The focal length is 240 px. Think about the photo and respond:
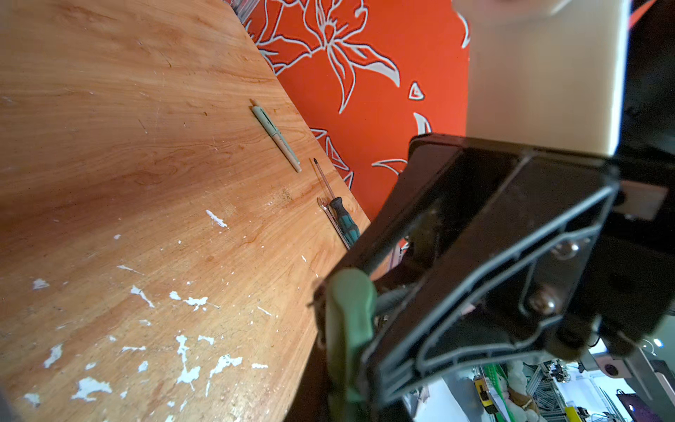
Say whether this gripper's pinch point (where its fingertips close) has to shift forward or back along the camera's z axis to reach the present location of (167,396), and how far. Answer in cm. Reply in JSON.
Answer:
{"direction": "forward", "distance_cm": 8.7}

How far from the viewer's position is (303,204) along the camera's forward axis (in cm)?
43.4

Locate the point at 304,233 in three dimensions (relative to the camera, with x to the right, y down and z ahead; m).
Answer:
(-0.064, 0.048, 0.402)

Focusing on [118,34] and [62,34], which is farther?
[118,34]

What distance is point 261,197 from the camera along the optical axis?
358 millimetres

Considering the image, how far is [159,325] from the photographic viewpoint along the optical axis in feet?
0.645

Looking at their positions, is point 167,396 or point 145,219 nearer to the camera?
point 167,396

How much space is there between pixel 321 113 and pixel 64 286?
1.979 feet

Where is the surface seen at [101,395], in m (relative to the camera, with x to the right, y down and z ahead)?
(-0.161, 0.119, 0.157)

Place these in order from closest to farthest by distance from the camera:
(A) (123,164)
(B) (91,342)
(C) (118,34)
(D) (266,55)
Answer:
(B) (91,342)
(A) (123,164)
(C) (118,34)
(D) (266,55)

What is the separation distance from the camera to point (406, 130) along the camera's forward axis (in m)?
0.623

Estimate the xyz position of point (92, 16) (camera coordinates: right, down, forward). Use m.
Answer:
(-0.293, -0.203, 0.276)

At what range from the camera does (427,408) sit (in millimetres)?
447

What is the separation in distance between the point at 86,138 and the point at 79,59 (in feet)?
0.308

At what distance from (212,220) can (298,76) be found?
51.9 centimetres

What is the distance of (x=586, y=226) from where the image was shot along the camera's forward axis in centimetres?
6.5

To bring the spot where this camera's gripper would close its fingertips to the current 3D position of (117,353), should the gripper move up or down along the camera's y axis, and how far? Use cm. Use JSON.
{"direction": "down", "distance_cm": 5.1}

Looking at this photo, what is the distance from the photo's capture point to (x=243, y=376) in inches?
8.98

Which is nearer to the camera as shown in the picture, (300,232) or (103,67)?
(103,67)

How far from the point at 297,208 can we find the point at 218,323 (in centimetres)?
21.6

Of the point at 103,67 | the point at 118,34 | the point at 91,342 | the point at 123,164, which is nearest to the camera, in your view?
the point at 91,342

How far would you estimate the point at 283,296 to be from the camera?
1.009 feet

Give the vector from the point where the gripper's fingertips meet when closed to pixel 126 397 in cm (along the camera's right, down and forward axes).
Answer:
(-15.0, 7.6, 7.1)

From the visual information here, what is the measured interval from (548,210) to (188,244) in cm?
28.3

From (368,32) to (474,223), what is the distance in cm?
64.5

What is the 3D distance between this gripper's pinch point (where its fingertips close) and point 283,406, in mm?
218

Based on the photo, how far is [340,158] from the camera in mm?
703
